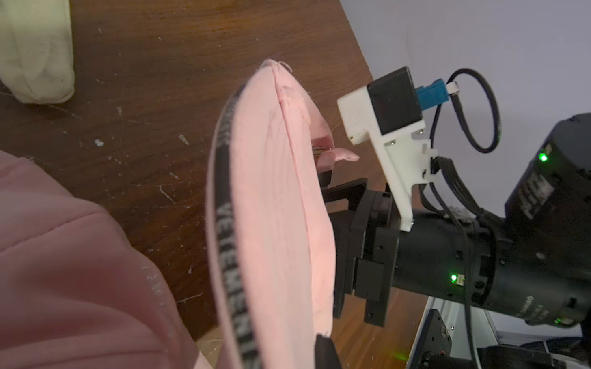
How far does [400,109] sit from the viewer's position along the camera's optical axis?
0.160 metres

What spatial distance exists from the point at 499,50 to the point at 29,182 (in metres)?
0.550

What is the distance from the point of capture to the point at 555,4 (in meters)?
0.361

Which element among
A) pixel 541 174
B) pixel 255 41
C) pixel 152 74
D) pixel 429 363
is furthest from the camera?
pixel 429 363

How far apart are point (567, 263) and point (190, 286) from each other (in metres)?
0.226

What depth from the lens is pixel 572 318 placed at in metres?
0.151

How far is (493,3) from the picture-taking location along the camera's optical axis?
0.398m

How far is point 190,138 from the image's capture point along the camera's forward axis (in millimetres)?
230

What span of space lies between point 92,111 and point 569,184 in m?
0.269

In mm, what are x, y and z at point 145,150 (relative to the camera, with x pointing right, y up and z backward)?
(-111, 23, -203)

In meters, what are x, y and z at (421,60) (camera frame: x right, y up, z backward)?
(0.221, 0.202, -0.480)

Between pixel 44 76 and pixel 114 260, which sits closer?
pixel 114 260

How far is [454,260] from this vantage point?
0.167 m

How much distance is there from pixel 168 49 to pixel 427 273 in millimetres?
258

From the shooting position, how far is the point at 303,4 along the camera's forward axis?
403mm

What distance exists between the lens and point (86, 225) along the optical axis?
0.375 ft

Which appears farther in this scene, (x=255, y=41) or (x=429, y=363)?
(x=429, y=363)

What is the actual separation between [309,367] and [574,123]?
0.161 m

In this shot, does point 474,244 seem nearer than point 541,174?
No

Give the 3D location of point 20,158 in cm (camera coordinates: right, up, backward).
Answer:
(-15.5, 1.4, -15.5)

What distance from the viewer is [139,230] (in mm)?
188

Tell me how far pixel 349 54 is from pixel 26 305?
484mm

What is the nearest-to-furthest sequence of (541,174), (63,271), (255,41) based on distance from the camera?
(63,271) → (541,174) → (255,41)
